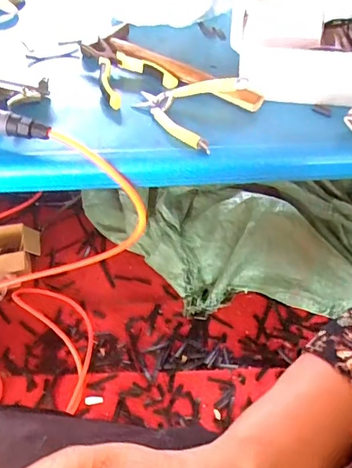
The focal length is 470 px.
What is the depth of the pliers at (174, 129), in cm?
58.5
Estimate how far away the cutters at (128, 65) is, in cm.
66.1
